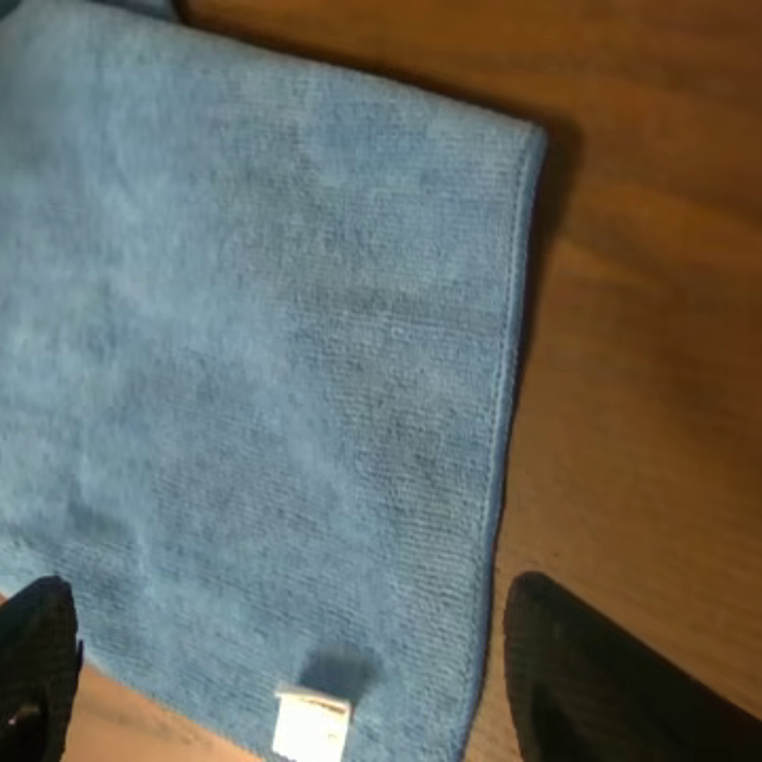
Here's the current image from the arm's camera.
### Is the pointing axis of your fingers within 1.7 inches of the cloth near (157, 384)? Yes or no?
No

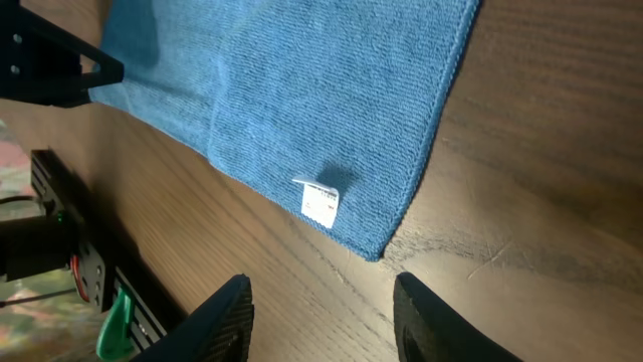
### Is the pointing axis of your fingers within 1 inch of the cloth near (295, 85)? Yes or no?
No

